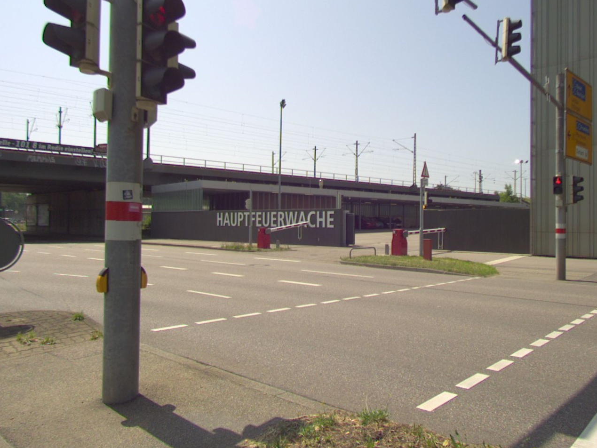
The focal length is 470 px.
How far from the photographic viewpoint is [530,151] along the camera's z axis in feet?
70.2

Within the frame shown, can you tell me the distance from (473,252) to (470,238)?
2.32ft

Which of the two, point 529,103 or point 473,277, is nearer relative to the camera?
point 473,277

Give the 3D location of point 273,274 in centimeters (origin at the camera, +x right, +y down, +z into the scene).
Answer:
(-80, 156, 1510)

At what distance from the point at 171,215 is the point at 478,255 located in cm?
2818

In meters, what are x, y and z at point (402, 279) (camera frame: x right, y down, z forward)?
(3.17, 1.63, 14.22)

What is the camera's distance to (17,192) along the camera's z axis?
58035 mm

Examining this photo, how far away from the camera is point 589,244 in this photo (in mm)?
19845

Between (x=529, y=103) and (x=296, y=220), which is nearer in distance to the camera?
(x=529, y=103)

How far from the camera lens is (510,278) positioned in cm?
1480

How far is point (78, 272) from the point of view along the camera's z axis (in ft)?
49.6

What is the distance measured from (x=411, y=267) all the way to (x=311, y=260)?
20.7ft

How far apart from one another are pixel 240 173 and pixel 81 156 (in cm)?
1729

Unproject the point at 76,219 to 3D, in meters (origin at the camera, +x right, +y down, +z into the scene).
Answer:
(-25.10, -0.49, 54.21)

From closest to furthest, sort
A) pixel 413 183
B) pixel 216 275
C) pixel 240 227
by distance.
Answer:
pixel 216 275 < pixel 240 227 < pixel 413 183

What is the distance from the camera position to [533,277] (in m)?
15.1

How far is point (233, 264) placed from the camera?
20.2 metres

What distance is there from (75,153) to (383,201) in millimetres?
32496

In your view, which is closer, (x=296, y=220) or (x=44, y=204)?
(x=296, y=220)

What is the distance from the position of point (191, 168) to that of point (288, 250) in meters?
26.5

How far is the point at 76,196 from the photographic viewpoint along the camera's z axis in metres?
54.3

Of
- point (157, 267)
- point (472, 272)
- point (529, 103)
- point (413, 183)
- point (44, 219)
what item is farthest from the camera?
point (413, 183)

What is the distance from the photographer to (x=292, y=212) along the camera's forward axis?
32.1m
